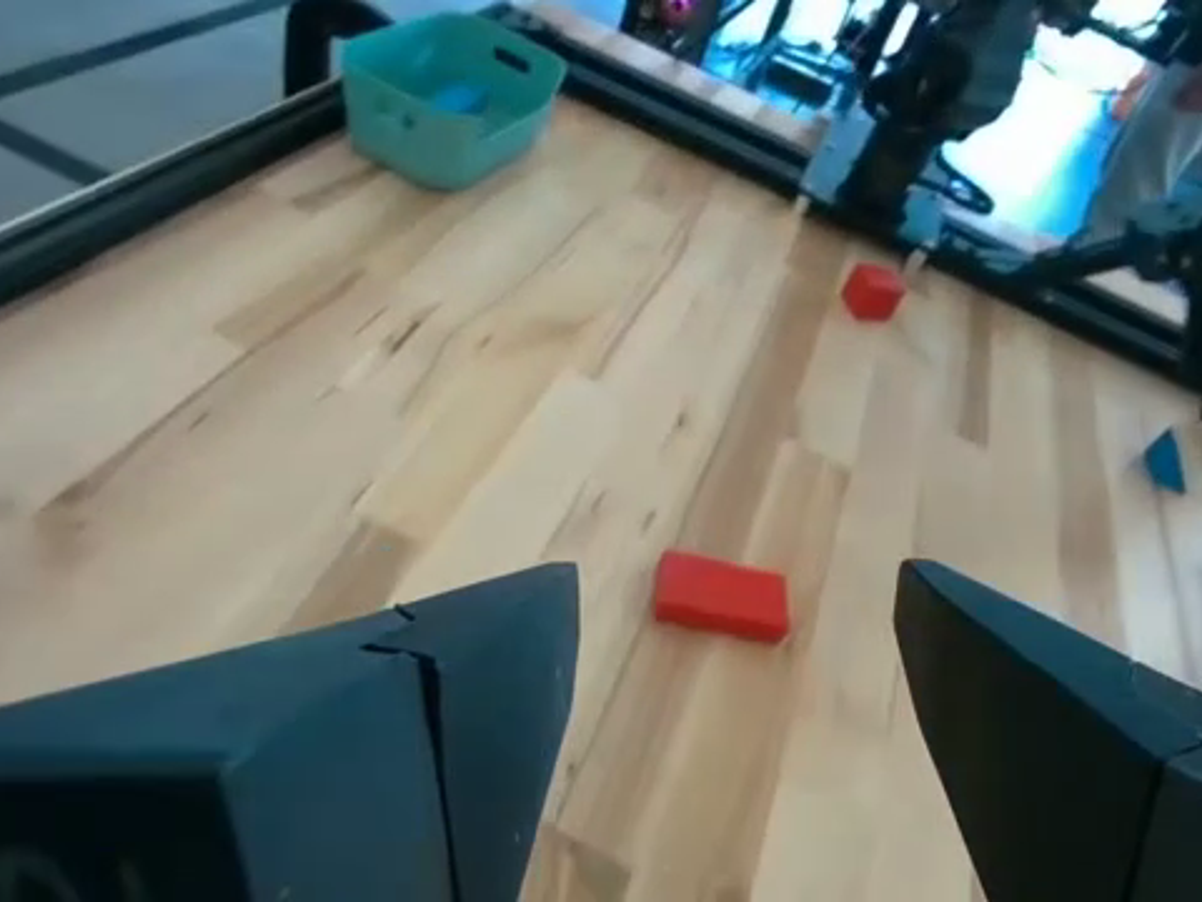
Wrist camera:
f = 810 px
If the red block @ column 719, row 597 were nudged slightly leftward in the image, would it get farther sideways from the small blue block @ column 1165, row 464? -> Yes.
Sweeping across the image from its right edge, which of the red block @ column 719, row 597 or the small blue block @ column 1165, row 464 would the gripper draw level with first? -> The small blue block.
